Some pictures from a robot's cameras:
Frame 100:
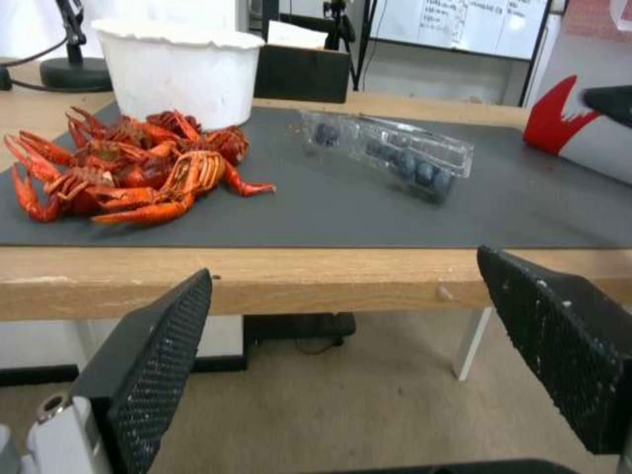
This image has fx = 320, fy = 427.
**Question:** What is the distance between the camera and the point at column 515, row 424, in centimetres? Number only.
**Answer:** 110.4

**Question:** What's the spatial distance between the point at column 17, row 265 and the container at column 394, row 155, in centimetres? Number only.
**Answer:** 33.1

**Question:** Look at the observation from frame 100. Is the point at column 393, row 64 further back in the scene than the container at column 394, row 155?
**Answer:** Yes

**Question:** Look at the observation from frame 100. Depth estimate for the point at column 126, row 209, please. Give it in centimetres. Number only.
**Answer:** 25.8

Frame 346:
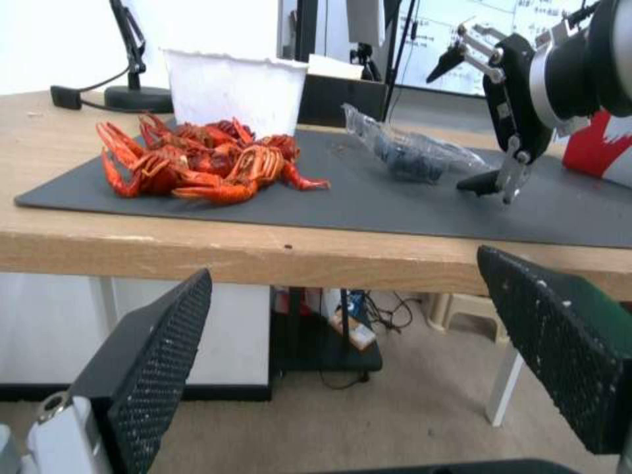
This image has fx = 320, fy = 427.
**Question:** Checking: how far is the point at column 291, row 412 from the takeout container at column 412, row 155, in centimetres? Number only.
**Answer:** 91.4

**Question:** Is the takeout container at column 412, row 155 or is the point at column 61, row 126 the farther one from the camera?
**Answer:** point at column 61, row 126

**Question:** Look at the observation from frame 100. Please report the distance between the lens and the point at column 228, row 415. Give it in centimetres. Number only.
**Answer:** 102.6

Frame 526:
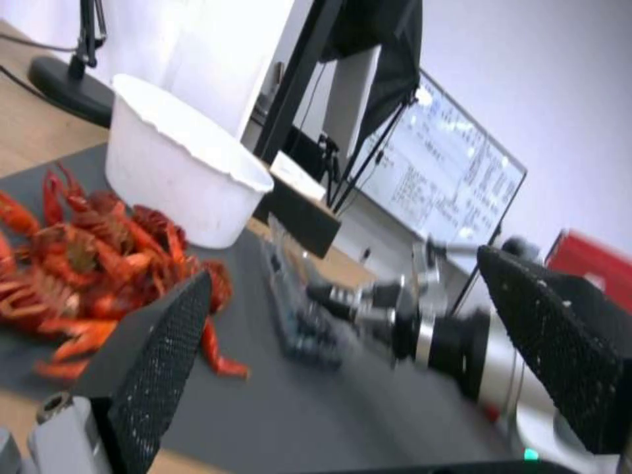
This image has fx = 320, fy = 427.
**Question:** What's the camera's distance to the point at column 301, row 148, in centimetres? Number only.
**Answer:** 262.2

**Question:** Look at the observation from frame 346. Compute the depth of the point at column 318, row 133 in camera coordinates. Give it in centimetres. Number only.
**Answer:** 61.7

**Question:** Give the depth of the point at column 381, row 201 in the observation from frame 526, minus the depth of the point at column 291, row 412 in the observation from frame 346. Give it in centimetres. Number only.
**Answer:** 159.8

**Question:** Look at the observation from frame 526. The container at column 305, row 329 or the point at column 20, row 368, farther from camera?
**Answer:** container at column 305, row 329

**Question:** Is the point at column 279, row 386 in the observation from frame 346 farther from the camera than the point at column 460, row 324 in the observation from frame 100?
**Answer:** No

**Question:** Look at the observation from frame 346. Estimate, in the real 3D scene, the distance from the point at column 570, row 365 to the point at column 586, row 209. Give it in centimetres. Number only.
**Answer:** 39.5

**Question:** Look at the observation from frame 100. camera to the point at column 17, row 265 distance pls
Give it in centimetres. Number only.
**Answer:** 21.0

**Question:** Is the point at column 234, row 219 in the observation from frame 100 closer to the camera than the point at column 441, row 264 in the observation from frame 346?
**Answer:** No

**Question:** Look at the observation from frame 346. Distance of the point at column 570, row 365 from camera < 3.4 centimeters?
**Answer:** No

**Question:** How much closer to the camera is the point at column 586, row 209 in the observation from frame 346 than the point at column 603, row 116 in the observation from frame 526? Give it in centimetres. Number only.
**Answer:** 252.9

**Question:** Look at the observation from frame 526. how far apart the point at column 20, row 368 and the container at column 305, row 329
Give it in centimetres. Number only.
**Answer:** 23.6

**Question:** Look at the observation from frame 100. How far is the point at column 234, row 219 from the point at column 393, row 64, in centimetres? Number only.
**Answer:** 279.1

